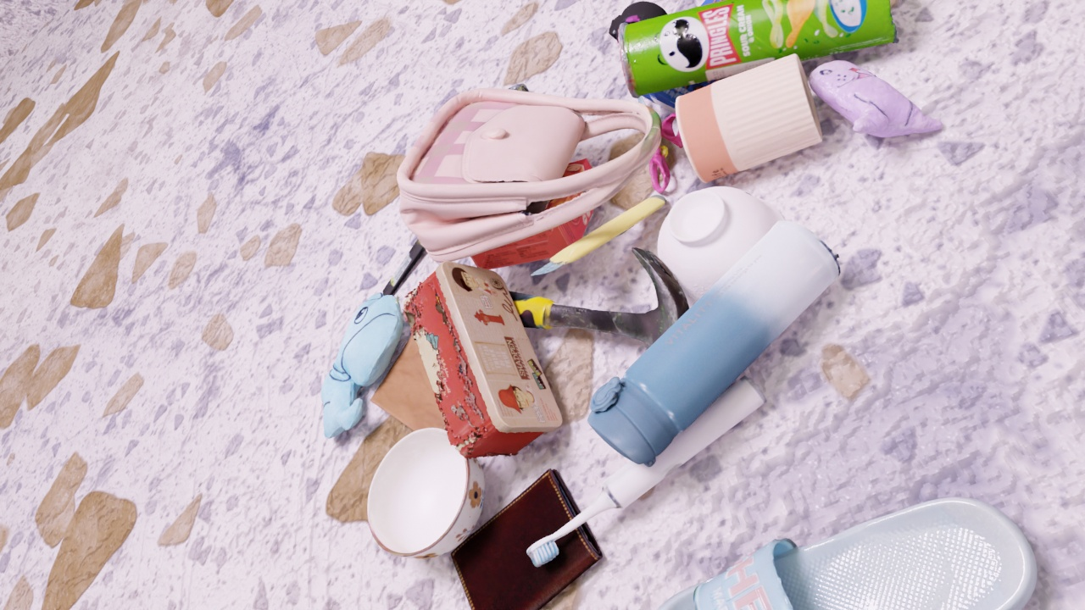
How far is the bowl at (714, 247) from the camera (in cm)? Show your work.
Edges: (688, 298), (776, 211)
Actual size ≈ 10.5 cm
Apparent size = √((776 − 688)² + (298 − 211)²) = 124 px
Focal length ≈ 780 px
Distance = focal length × actual size ÷ apparent size = 780 × 10.5 ÷ 124 = 66.0 cm
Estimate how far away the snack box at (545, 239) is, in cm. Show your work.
Edges: (476, 266), (587, 159)
Actual size ≈ 15.4 cm
Apparent size = √((587 − 476)² + (266 − 159)²) = 154 px
Distance = focal length × actual size ÷ apparent size = 780 × 15.4 ÷ 154 = 78.0 cm
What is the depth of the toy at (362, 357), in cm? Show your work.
Edges: (391, 294), (327, 437)
Actual size ≈ 17.0 cm
Apparent size = √((391 − 327)² + (437 − 294)²) = 157 px
Distance = focal length × actual size ÷ apparent size = 780 × 17.0 ÷ 157 = 84.5 cm
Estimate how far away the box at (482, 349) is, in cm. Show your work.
Edges: (437, 267), (517, 451)
Actual size ≈ 18.1 cm
Apparent size = √((517 − 437)² + (451 − 267)²) = 201 px
Distance = focal length × actual size ÷ apparent size = 780 × 18.1 ÷ 201 = 70.2 cm
